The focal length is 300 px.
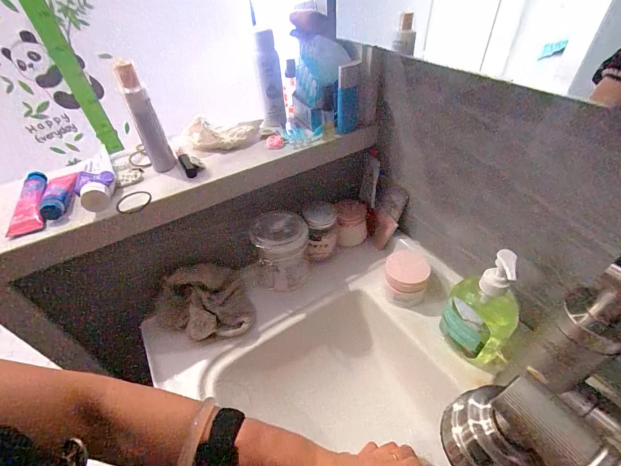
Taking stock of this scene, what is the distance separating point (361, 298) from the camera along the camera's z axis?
54.5 centimetres

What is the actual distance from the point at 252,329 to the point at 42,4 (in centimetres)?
140.4

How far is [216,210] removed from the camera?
45.3cm

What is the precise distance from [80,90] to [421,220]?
4.819ft

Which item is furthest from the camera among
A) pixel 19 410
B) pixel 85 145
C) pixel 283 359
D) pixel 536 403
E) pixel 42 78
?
pixel 85 145

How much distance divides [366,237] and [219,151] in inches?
12.19

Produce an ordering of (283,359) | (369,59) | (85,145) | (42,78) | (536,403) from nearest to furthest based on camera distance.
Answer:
(536,403) < (369,59) < (283,359) < (42,78) < (85,145)

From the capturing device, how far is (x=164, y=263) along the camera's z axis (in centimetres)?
46.2

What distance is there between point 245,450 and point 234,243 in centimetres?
29.2

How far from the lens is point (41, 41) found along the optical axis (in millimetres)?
1131

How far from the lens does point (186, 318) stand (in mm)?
492

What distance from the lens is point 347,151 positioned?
518 mm

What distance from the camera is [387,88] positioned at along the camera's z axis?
468mm

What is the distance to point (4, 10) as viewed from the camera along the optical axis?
41.56 inches

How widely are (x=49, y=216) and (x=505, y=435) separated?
0.499m

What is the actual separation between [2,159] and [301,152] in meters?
1.437

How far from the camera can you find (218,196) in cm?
44.3

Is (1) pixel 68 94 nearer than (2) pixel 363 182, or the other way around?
(2) pixel 363 182

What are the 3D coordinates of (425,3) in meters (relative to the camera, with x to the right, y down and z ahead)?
(0.214, -0.428, 0.568)

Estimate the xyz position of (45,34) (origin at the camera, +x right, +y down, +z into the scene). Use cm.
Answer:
(-97.3, -72.9, 111.8)

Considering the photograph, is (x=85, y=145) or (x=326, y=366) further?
(x=85, y=145)

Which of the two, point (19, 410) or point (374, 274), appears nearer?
point (19, 410)

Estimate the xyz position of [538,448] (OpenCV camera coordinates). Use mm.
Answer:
(111, 105, 149)
